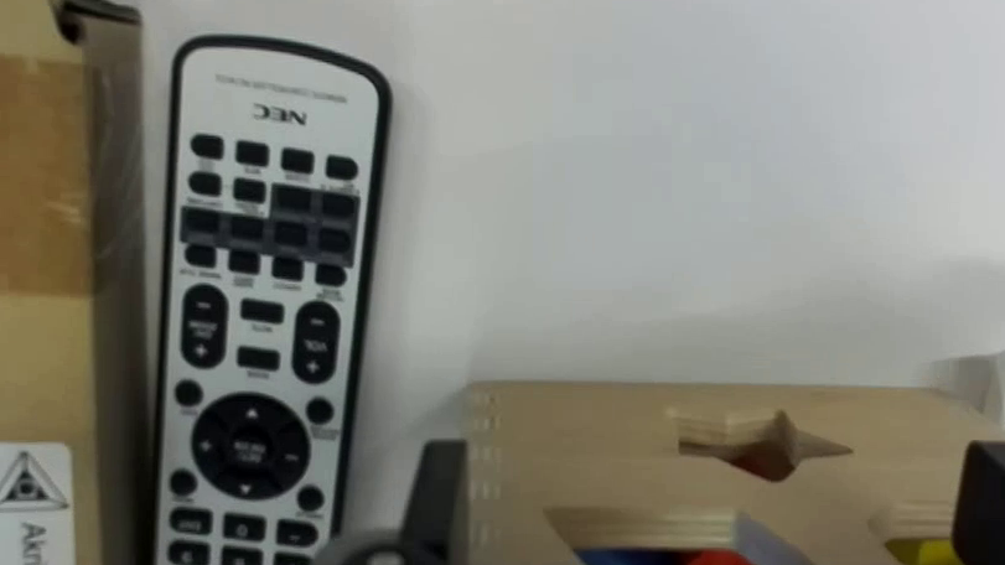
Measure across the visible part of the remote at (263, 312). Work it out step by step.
Actual span ≈ 4.7 cm
Edges: (164, 308), (364, 318)
Span in the image = √((364 − 164)² + (318 − 308)²) = 200 px
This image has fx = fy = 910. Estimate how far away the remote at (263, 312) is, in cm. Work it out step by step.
Depth = focal length × actual span / span in the image = 910 × 4.7 / 200 = 21.4 cm
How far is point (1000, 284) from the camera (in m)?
0.25
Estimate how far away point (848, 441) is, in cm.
21.8
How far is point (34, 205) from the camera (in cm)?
18.3
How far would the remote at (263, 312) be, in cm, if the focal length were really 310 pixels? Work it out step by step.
Depth = focal length × actual span / span in the image = 310 × 4.7 / 200 = 7.3 cm
